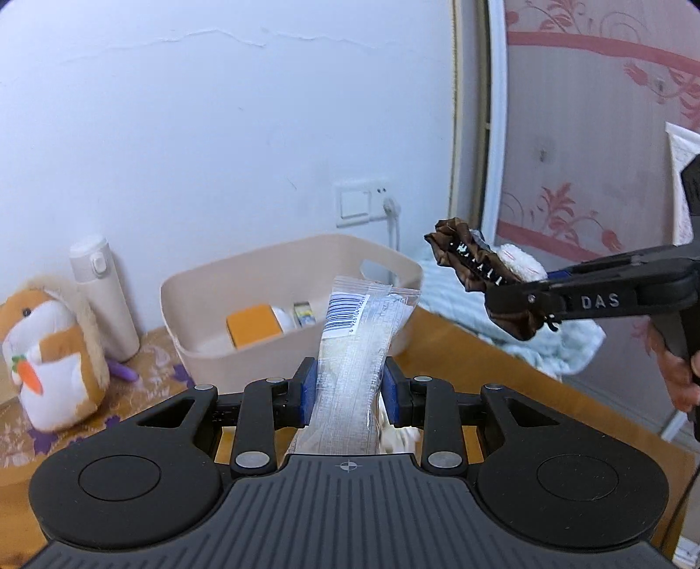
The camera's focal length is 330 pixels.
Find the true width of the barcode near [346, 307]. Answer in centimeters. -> It measures about 1.7 cm.
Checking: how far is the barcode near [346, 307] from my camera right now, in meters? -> Approximately 0.164 m.
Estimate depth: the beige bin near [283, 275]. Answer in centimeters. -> Its depth is about 48.4 cm.
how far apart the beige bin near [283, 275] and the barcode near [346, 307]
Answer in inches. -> roughly 13.2 in
